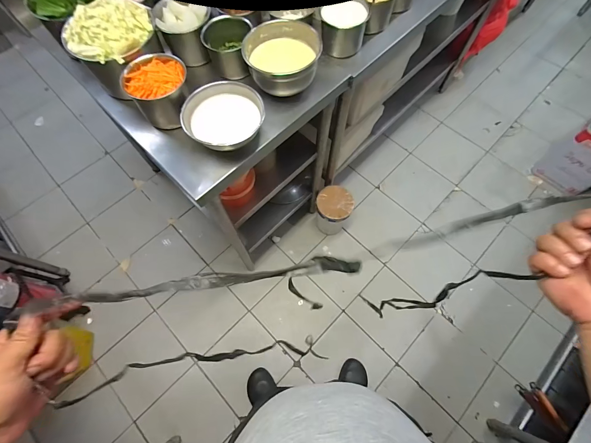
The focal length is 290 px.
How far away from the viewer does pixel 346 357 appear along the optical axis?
128.7cm

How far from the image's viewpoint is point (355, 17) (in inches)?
28.28

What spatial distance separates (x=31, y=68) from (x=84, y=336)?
1926 mm

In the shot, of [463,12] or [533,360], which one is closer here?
[533,360]

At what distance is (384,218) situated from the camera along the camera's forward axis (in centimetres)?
150.3

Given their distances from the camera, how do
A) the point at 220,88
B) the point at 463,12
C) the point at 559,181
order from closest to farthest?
the point at 220,88 < the point at 463,12 < the point at 559,181

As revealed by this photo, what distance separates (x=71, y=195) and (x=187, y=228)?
0.731m

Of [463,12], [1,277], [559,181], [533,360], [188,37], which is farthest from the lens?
[559,181]

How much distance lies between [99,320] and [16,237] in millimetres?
721

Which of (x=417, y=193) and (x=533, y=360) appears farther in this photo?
(x=417, y=193)

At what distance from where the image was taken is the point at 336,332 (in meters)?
1.325

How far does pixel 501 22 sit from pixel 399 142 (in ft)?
2.597

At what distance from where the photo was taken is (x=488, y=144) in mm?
1695

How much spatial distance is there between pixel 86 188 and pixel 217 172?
4.746 ft

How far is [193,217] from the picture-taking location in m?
1.560

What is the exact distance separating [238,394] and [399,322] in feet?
2.546

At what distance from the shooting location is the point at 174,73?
0.625m

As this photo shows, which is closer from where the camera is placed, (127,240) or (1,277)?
(1,277)

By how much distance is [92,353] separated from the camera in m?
1.288

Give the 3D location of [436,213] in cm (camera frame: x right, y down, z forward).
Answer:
(74.5, -4.2, 153.3)

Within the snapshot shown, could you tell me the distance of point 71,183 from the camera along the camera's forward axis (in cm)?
165.9

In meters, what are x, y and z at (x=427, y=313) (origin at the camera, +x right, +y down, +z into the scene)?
(0.596, 0.416, 1.306)

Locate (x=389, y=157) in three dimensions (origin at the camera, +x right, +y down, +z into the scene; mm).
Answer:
(551, -372, 1690)
